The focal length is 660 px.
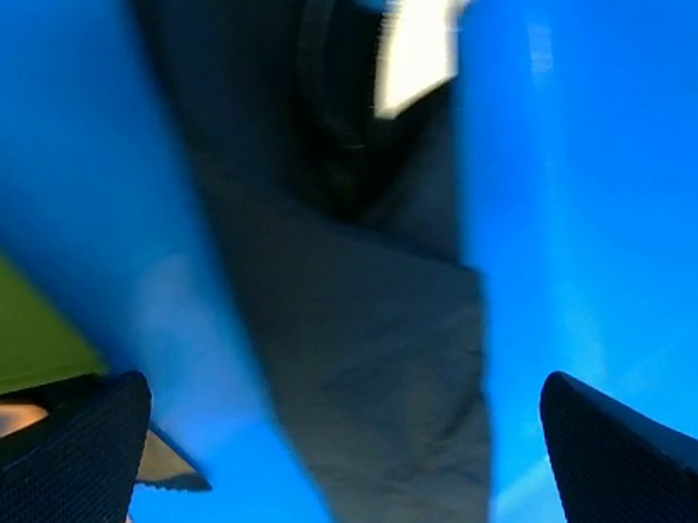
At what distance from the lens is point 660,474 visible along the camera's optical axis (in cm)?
9.4

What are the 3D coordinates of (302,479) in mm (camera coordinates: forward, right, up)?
(203, -15, -68)

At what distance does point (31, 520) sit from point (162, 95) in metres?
0.079

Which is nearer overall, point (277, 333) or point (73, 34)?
point (73, 34)

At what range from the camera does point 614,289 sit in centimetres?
20.1

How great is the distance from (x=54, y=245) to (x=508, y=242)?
121 millimetres

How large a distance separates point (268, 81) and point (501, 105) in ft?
0.210

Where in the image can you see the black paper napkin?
[380, 360]

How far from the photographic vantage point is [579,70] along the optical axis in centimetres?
16.4

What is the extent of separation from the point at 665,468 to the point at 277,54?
4.00 inches

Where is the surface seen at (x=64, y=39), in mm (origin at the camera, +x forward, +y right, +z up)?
(120, -50, 39)

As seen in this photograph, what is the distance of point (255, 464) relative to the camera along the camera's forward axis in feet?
0.622

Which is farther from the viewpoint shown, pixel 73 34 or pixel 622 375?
pixel 622 375

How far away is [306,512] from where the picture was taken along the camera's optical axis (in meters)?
0.210

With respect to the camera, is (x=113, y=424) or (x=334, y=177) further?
(x=334, y=177)

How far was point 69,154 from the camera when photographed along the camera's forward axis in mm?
130

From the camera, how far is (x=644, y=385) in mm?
215

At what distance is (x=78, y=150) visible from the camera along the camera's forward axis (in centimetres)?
13.1

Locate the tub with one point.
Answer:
(660, 159)
